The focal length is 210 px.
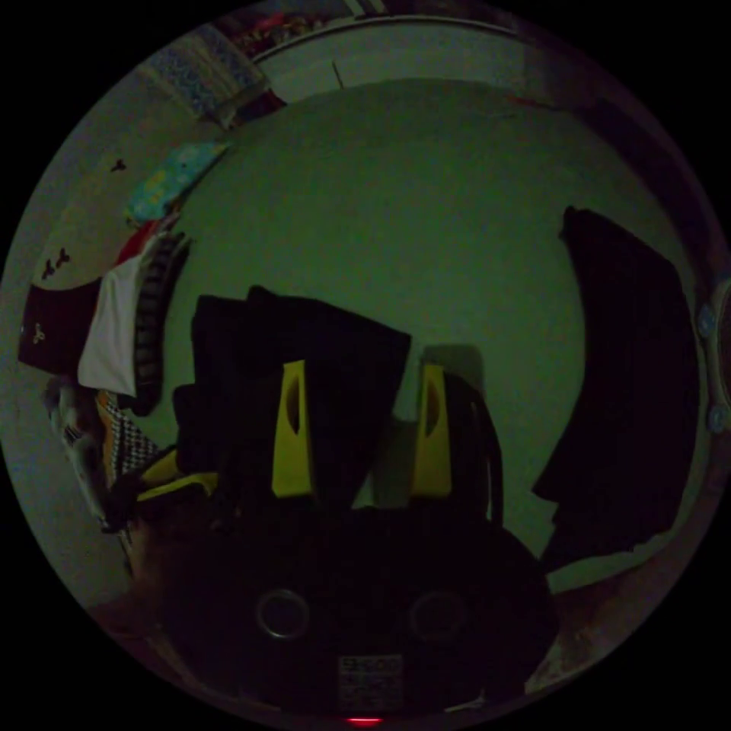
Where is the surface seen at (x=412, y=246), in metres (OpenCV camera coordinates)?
(0.057, -0.164, 0.252)

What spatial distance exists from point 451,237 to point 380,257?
0.322 ft

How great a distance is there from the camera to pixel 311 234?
30.1 cm

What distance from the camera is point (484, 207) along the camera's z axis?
231mm

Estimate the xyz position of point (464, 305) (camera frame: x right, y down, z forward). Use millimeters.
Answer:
(108, -75, 224)

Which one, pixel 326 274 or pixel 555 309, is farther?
pixel 326 274

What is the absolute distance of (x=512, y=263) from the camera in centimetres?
21.3

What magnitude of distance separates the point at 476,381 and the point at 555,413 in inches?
3.96

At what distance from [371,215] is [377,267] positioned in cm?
10.4

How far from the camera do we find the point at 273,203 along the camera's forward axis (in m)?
0.35

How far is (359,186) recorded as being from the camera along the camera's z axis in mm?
296

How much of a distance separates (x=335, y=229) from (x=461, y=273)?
7.90 inches

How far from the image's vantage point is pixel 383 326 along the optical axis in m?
0.24

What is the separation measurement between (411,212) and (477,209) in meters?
0.10

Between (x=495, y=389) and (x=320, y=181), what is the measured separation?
1.562ft

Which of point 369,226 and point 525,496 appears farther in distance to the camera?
point 369,226

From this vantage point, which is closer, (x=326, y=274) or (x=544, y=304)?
(x=544, y=304)

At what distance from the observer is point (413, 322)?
23.8 centimetres

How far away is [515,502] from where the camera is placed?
0.18m

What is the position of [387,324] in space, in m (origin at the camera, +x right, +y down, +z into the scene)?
(0.023, -0.055, 0.245)

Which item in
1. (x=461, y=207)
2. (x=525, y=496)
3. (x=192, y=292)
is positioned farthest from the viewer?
(x=192, y=292)

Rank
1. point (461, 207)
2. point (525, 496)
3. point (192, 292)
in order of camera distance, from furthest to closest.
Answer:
point (192, 292) > point (461, 207) > point (525, 496)

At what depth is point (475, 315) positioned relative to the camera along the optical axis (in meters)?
0.22
